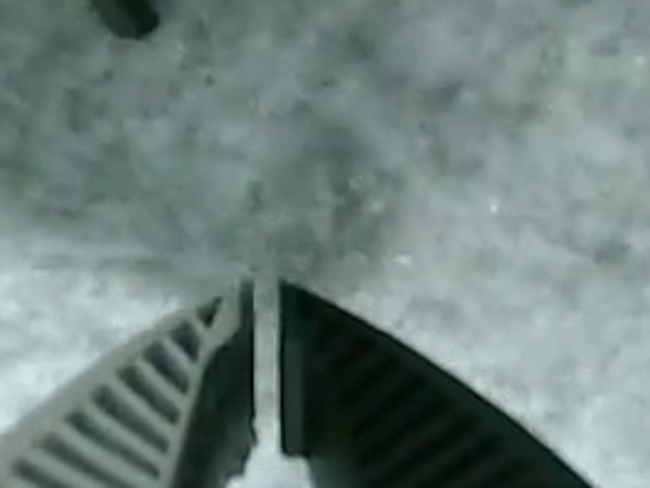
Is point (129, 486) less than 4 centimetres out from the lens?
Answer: no
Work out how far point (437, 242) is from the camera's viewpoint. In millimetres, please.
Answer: That's 125 millimetres.
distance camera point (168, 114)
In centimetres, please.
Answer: Its depth is about 11.8 centimetres.
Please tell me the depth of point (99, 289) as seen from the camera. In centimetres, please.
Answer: I'd say 12.8 centimetres.
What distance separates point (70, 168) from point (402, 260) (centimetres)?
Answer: It comes to 3.8 centimetres.
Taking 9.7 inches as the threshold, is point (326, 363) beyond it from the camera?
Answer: no
